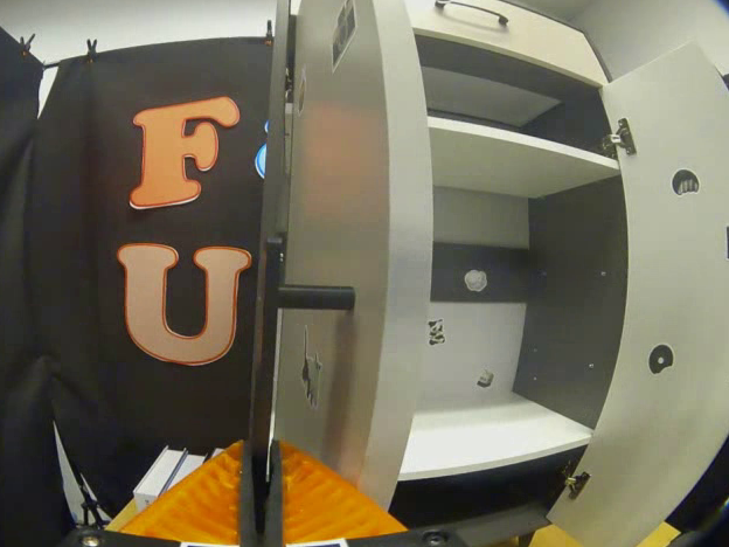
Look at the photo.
- Point x=95, y=457 is it farther from camera than point x=11, y=202? (yes/no)
- Yes
- Point x=201, y=19 is it farther from camera than point x=483, y=412? (yes/no)
- Yes
- In this photo, does point x=455, y=359 lie less than 250 mm from the point the shot was taken from? (yes/no)
- No
- What's the range from the camera to point x=96, y=177? Tell me briefly.
- Depth: 306 mm.
- From this vantage point, how far off is point x=119, y=27? Tell me briefly.
- About 329 mm.
